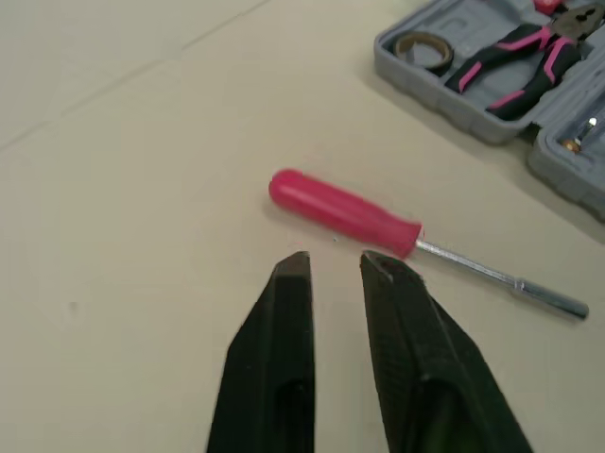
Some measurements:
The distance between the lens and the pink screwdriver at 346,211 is 20 cm.
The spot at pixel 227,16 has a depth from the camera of 33 cm.
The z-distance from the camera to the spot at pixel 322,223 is 20 cm.
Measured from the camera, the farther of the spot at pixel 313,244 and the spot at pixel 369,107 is the spot at pixel 369,107.
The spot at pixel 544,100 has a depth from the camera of 23 cm.
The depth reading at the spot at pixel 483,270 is 20 cm.
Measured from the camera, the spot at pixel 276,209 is 22 cm away.
